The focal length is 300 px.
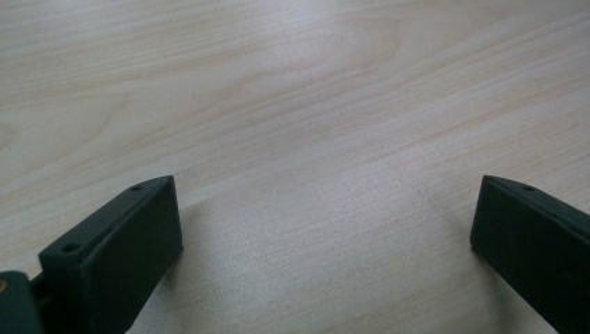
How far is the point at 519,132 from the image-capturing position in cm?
11.7

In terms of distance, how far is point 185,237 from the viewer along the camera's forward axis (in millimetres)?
98

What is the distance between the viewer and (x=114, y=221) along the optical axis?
0.202ft

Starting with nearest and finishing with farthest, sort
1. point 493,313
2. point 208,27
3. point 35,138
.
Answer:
1. point 493,313
2. point 35,138
3. point 208,27

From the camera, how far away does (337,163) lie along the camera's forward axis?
11.1 cm

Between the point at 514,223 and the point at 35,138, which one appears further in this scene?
the point at 35,138

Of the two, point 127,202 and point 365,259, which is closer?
point 127,202

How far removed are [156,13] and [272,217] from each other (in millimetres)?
120

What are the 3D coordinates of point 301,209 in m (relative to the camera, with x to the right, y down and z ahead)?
(0.002, 0.014, 0.103)

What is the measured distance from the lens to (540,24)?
14.5cm

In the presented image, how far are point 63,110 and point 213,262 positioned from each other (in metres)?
0.090

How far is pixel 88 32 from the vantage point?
5.58 inches

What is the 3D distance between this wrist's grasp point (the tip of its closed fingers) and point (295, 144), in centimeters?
1.9

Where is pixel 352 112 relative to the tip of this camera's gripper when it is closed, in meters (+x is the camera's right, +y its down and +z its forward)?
(0.013, -0.030, 0.008)

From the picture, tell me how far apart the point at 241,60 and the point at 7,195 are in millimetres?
100

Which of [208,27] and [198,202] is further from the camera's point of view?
[208,27]

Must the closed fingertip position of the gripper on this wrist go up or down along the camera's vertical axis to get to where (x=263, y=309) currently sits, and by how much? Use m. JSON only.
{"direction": "down", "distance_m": 0.035}

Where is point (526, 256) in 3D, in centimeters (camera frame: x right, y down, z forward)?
(5.3, 2.1, 6.9)

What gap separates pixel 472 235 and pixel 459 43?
0.092 metres

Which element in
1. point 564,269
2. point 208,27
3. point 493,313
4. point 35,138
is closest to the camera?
point 564,269

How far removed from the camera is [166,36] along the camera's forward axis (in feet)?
0.461

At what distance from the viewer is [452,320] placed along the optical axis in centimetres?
8.7

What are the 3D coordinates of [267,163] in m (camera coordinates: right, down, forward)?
(-0.010, -0.001, 0.111)

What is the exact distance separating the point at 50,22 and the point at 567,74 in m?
0.238

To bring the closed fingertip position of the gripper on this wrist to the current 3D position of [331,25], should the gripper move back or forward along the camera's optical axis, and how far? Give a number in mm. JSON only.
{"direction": "forward", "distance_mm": 31}

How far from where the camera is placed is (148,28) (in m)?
0.143
